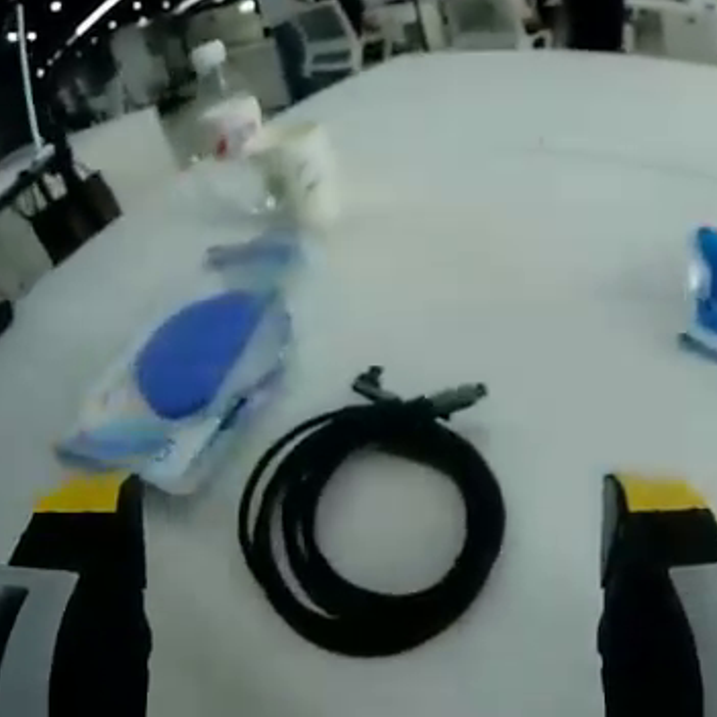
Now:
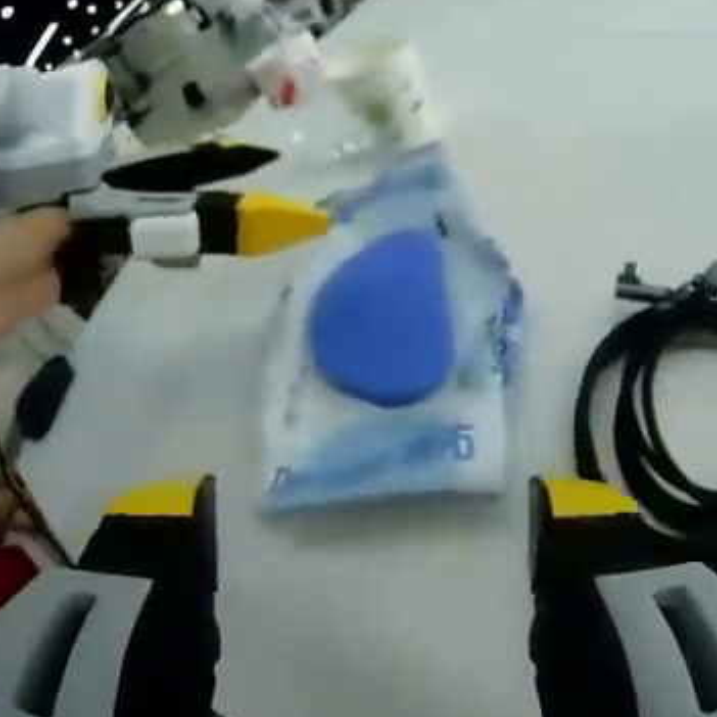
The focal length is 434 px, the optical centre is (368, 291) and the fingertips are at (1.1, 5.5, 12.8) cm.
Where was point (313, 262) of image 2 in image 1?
[181, 293]
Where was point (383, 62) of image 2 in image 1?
[286, 145]
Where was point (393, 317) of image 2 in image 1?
[196, 354]
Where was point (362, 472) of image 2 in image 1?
[114, 448]
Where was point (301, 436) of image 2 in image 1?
[104, 413]
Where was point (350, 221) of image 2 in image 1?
[221, 271]
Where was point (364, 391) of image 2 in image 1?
[151, 398]
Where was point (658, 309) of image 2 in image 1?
[367, 412]
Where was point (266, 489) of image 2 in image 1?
[67, 437]
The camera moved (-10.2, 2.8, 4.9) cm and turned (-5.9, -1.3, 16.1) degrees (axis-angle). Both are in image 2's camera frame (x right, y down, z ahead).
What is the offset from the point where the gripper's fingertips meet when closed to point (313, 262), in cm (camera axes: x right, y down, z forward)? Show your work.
In image 1: (181, 293)
Lens distortion: too large to triangulate
Estimated depth ≈ 26.8 cm
Right of the camera = (x − centre x) × depth / focal length = (313 − 368) × 26.8 / 434 = -3.4 cm
Down from the camera = (y − centre y) × depth / focal length = (262 − 291) × 26.8 / 434 = -1.8 cm
Offset = (right, down, depth) − fingertips = (-3.4, -1.8, 26.8) − (1.1, 5.5, 12.8) = (-4.5, -7.3, 14.0) cm
Between the fingers? no
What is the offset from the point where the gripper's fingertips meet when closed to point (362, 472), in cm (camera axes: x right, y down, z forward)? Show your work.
In image 1: (114, 448)
Lens distortion: too large to triangulate
Estimated depth ≈ 15.0 cm
Right of the camera ≈ -0.2 cm
Down from the camera ≈ 6.7 cm
Offset = (right, down, depth) − fingertips = (-0.2, 6.7, 15.0) − (1.1, 5.5, 12.8) = (-1.3, 1.2, 2.2) cm
Between the fingers? no
